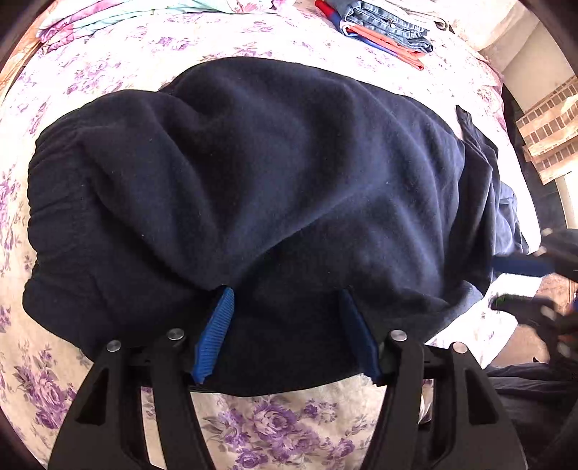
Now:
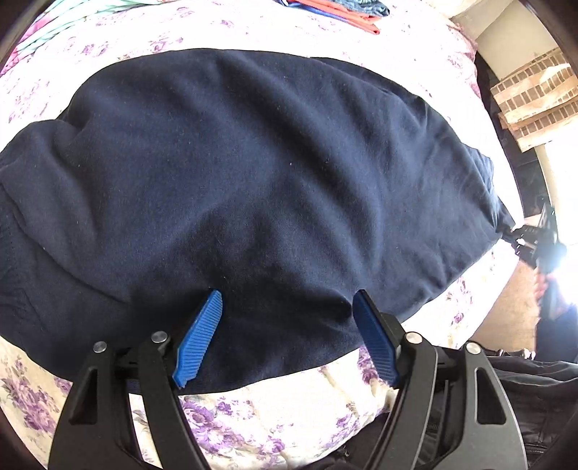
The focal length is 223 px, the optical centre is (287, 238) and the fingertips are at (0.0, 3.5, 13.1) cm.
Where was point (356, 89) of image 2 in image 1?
[435, 129]
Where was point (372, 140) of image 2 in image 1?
[441, 174]
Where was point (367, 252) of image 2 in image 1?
[436, 262]
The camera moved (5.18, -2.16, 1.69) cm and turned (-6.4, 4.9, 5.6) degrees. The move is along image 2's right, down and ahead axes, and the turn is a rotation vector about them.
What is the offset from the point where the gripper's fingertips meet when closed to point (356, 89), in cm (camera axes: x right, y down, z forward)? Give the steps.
Match in image 1: (435, 129)
Lens distortion: too large to triangulate
Depth: about 13.7 cm
Right of the camera: about 5.3 cm
Down from the camera: about -11.4 cm
From the fingertips = (right, down, depth) - fingertips = (5.3, -11.4, 13.7) - (0.0, 3.5, 13.1) = (5.3, -14.9, 0.6) cm
Is that point where the fingertips would close? no
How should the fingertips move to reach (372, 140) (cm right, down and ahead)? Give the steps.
Match in image 1: (441, 174)
Lens distortion: too large to triangulate
Depth: about 14.2 cm
Right of the camera: about 6.2 cm
Down from the camera: about -7.1 cm
From the fingertips = (right, down, depth) - fingertips = (6.2, -7.1, 14.2) - (0.0, 3.5, 13.1) = (6.2, -10.6, 1.1) cm
Is that point where the fingertips would close? no
